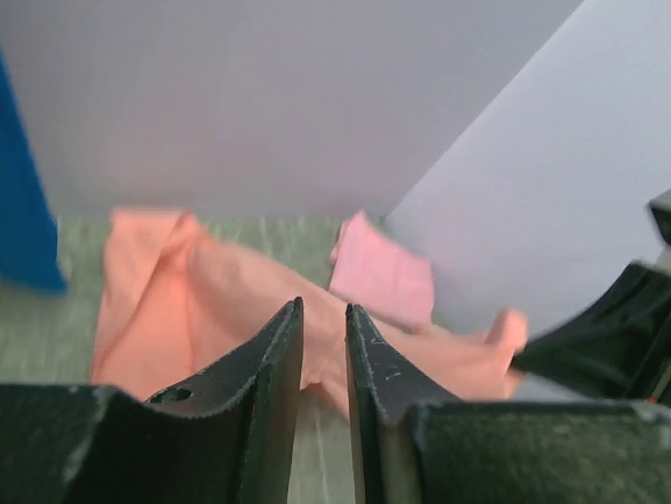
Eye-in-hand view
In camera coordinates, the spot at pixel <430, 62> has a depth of 28.1 in.
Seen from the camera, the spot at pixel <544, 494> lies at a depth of 1.1 in.
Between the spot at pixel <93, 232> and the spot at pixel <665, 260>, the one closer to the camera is the spot at pixel <665, 260>.
